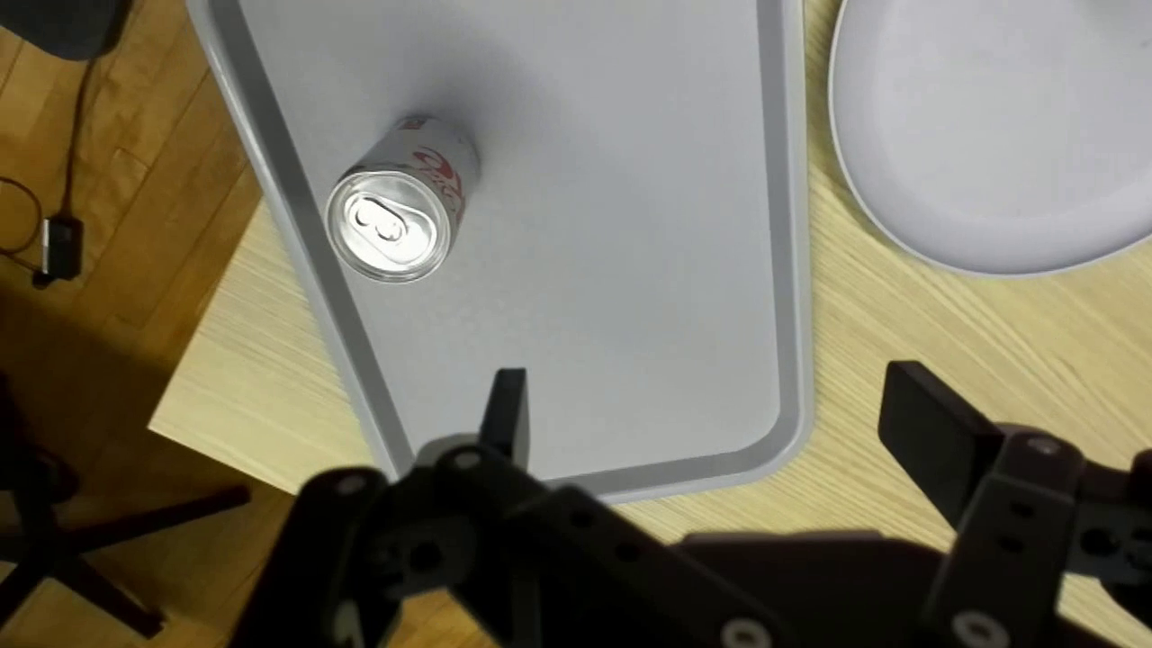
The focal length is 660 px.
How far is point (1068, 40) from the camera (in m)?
0.35
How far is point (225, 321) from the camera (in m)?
0.43
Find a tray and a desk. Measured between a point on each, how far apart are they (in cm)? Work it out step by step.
Tray: at (621, 271), depth ~ 41.4 cm
Desk: at (251, 332), depth ~ 43.2 cm
Offset across the image ~ 24.5 cm
Depth offset = 43.2 - 41.4 = 1.8 cm
Distance = sqrt(offset across the image**2 + depth offset**2) = sqrt(24.5**2 + 1.8**2) = 24.6 cm
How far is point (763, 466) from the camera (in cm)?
47.0
